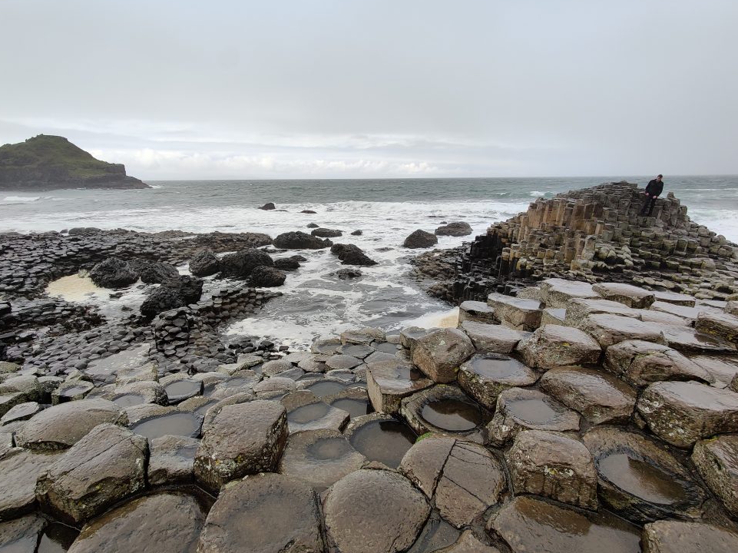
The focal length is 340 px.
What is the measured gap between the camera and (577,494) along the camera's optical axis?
216cm

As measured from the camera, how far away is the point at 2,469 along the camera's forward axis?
101 inches

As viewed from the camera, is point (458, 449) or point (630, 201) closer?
point (458, 449)

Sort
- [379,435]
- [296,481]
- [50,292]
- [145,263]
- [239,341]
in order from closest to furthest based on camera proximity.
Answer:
[296,481]
[379,435]
[239,341]
[50,292]
[145,263]

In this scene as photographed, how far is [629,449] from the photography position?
2547mm

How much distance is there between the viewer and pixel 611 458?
247 cm

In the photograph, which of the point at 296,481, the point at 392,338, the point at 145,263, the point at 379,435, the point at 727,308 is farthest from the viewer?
the point at 145,263

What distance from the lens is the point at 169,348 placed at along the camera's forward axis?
825 cm

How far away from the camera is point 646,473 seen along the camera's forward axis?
7.71ft

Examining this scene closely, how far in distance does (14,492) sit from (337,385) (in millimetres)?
3285

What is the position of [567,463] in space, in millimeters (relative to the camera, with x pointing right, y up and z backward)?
(1275, -1208, -2173)

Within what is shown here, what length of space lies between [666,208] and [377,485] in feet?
64.7

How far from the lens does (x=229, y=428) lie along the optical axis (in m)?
2.47

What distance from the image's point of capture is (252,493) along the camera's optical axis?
2156 millimetres

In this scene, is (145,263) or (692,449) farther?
(145,263)

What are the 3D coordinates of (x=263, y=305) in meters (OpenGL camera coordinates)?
(-3.61, -1.00, -11.46)

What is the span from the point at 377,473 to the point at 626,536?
1.55 m

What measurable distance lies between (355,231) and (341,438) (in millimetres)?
21715

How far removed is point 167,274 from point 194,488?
1307cm

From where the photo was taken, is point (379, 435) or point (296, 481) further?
point (379, 435)

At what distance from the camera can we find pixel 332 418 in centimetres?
355

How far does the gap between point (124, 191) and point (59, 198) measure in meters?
21.1

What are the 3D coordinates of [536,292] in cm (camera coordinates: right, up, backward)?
(319, -31, -651)
